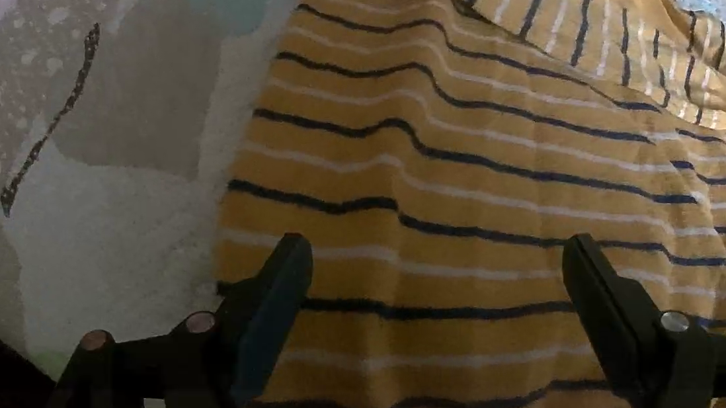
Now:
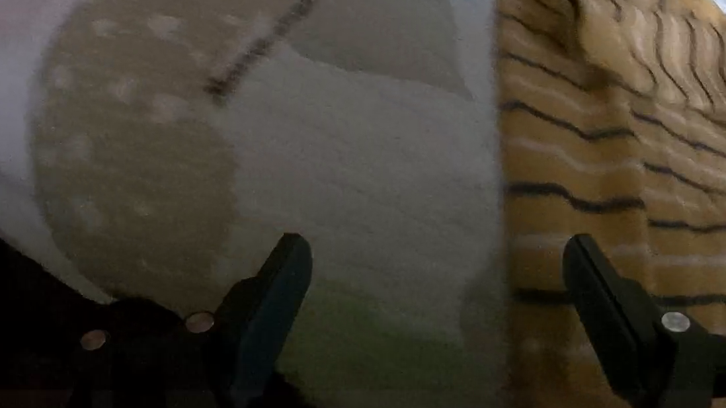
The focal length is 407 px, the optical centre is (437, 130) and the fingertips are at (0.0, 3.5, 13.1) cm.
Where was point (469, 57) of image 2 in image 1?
[216, 119]
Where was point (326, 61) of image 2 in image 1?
[75, 156]
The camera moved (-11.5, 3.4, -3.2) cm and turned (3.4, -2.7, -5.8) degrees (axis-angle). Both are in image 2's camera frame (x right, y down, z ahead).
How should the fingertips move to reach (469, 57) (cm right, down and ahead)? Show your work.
Same point in image 1: (216, 119)
Lens distortion: too large to triangulate
Depth by eye: about 21.5 cm
Right of the camera = (x - centre x) * depth / focal length = (469 - 437) * 21.5 / 407 = 1.7 cm
Down from the camera = (y - centre y) * depth / focal length = (57 - 130) * 21.5 / 407 = -3.9 cm
From the fingertips = (right, down, depth) - fingertips = (1.7, -3.9, 21.5) - (0.0, 3.5, 13.1) = (1.7, -7.4, 8.4) cm
Between the fingers? no
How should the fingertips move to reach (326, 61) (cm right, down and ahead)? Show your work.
Same point in image 1: (75, 156)
Lens distortion: too large to triangulate
Depth by eye: about 17.7 cm
Right of the camera: about -5.0 cm
Down from the camera: about -3.1 cm
From the fingertips = (right, down, depth) - fingertips = (-5.0, -3.1, 17.7) - (0.0, 3.5, 13.1) = (-5.0, -6.6, 4.6) cm
Between the fingers? no
